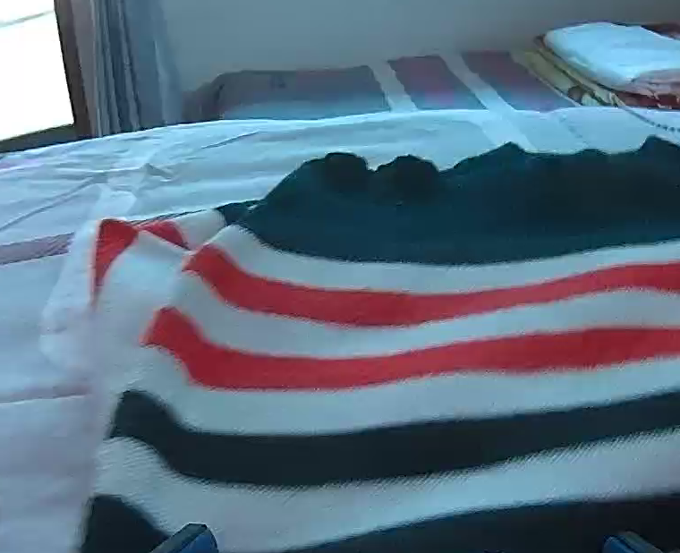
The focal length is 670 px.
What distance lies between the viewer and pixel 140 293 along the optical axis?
0.820 ft

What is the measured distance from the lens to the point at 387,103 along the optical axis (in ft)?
4.87

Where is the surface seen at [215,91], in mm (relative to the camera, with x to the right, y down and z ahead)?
(-340, -503, 1735)

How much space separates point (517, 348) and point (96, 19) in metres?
1.65

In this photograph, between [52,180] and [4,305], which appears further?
[52,180]

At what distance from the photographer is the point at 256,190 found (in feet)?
1.10

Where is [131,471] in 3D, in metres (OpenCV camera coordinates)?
(-0.055, 0.048, 0.161)

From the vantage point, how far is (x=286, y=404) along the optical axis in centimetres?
18.9

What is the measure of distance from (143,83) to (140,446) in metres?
1.64

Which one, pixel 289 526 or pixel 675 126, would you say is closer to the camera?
pixel 289 526

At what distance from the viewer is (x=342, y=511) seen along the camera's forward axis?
0.509ft

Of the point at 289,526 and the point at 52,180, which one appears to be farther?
the point at 52,180

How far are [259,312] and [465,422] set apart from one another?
0.09m

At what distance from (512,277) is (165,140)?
10.17 inches

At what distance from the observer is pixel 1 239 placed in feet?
1.03

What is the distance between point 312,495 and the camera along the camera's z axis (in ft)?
0.53

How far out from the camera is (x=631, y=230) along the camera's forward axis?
0.28m

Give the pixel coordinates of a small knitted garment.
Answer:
(589, 381)
